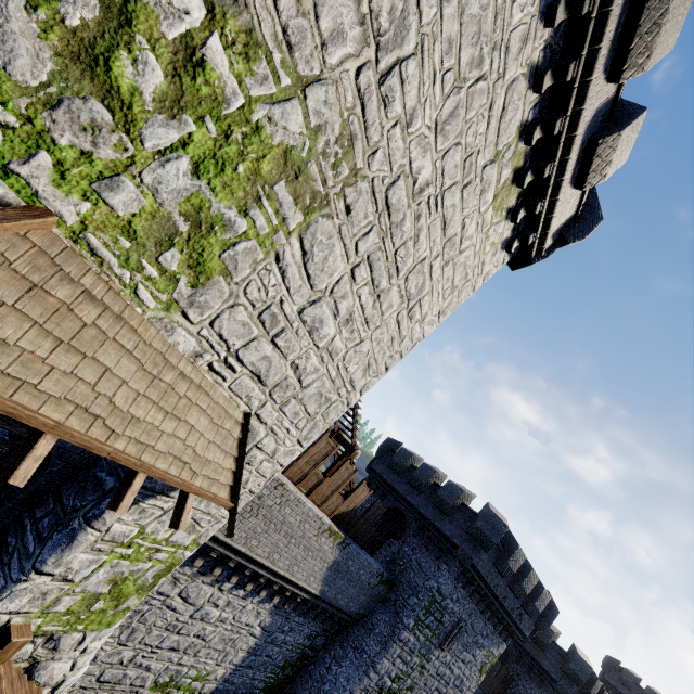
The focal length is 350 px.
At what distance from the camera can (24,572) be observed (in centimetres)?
491

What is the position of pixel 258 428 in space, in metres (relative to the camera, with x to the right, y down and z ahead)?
(-1.75, 1.62, 6.88)

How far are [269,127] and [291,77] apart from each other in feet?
1.85

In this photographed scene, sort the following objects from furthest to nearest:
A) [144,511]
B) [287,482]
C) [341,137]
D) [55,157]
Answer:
1. [287,482]
2. [144,511]
3. [341,137]
4. [55,157]

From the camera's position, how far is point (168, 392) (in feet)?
15.4

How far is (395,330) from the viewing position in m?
8.34

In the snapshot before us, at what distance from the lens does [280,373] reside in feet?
21.1

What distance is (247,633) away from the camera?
14469 mm

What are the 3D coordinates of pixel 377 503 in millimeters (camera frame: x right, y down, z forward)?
(1503, 7620, 16875)

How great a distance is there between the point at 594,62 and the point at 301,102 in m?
6.70

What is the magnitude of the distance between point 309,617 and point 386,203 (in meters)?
19.1

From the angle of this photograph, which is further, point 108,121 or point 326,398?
point 326,398

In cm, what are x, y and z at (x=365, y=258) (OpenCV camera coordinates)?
(34, -160, 630)

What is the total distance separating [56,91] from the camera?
2.80 metres

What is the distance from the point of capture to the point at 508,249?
995 cm

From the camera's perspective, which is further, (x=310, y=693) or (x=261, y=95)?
(x=310, y=693)

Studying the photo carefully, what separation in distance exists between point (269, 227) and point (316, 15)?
2.28m

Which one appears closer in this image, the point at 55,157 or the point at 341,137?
the point at 55,157

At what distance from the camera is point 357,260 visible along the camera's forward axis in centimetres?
618

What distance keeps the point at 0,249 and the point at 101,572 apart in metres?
5.92

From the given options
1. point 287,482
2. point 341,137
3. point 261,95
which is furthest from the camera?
point 287,482

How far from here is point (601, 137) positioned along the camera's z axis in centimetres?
844

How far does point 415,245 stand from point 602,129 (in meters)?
6.14
